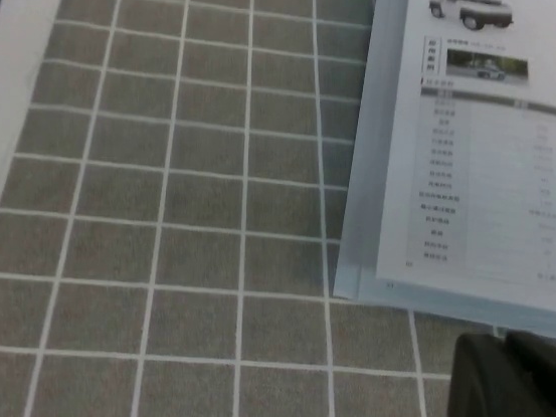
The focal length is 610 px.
(1) Estimate depth: pixel (x=434, y=148).
Solution: 37.9 cm.
(2) Estimate depth: pixel (x=69, y=416).
Solution: 28.4 cm.
(3) In the actual world, pixel (x=304, y=23) is how far from pixel (x=437, y=141)?
Solution: 15.6 cm.
(4) need distance pixel (x=434, y=148) to pixel (x=303, y=247)
Solution: 10.4 cm.
